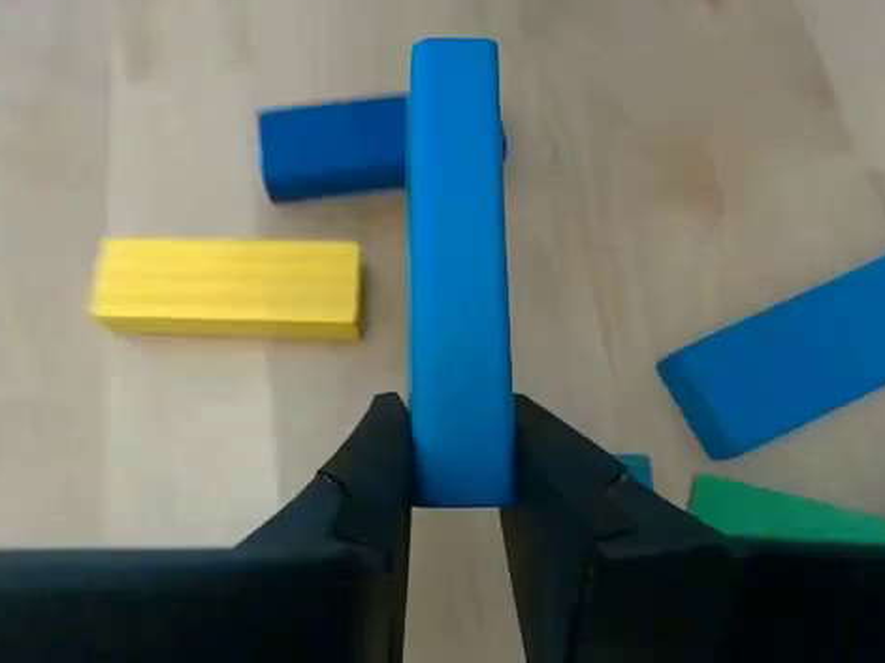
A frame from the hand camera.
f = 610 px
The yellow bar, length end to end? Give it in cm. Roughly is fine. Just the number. 7
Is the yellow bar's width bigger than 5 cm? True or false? False.
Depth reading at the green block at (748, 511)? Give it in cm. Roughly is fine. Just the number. 15
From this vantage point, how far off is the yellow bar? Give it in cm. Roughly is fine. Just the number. 16
